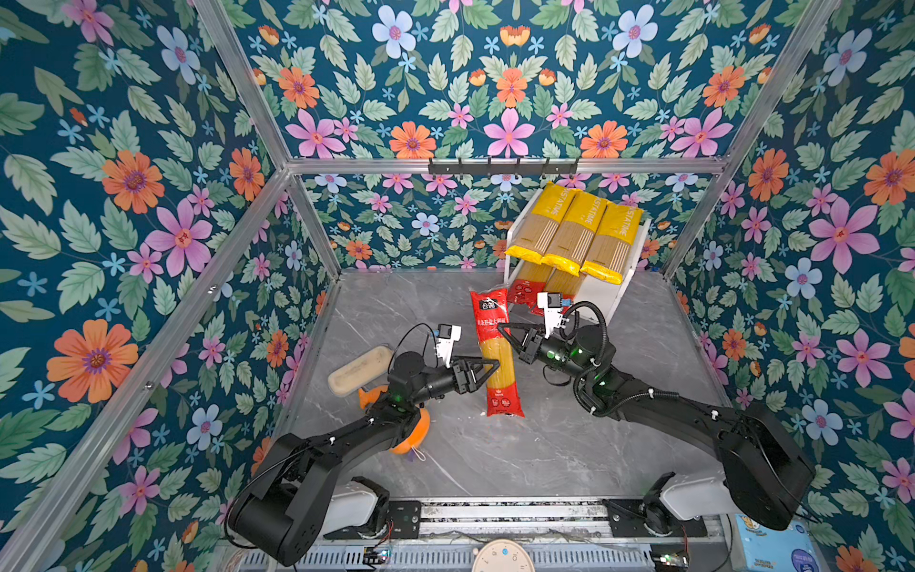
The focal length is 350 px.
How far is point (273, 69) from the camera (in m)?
0.79
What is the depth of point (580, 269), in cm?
75.1
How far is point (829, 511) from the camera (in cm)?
69.8
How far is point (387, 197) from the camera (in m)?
1.05
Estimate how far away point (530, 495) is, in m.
0.79
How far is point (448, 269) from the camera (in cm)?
125.5
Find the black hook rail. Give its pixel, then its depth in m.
(547, 168), 0.936 m
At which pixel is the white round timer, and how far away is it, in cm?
(500, 555), 69.4 cm
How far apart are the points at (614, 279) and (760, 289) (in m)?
0.43
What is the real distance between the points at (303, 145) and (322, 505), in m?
0.86
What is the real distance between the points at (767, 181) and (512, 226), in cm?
62.2
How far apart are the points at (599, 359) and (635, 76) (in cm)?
66.0
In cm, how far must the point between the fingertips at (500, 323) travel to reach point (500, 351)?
5.9
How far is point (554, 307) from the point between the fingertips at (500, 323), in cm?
12.4
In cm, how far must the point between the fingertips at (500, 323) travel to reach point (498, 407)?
18.7
